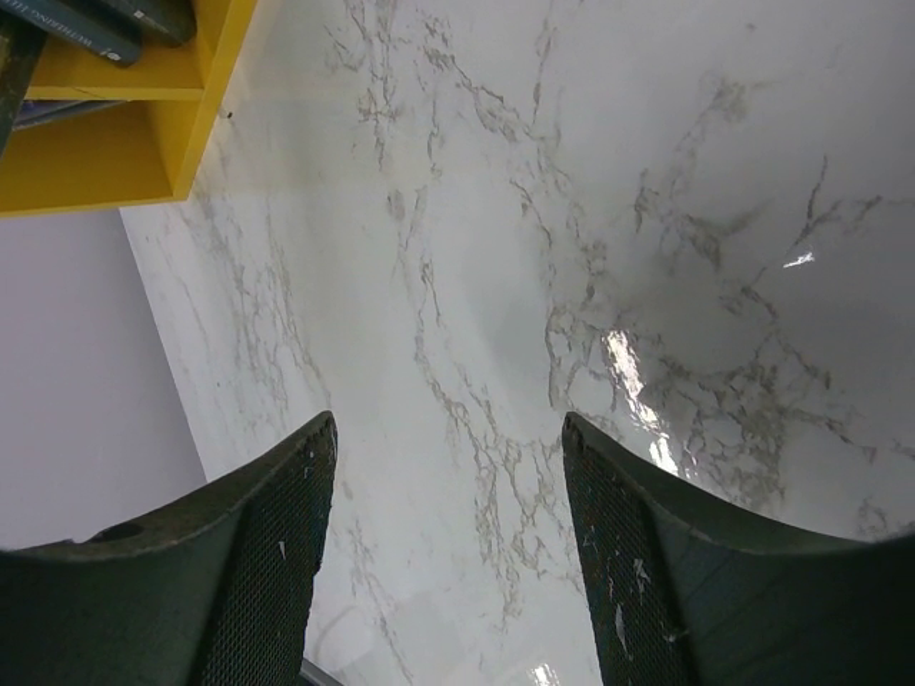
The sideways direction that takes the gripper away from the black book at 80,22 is right.
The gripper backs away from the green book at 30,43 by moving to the right.
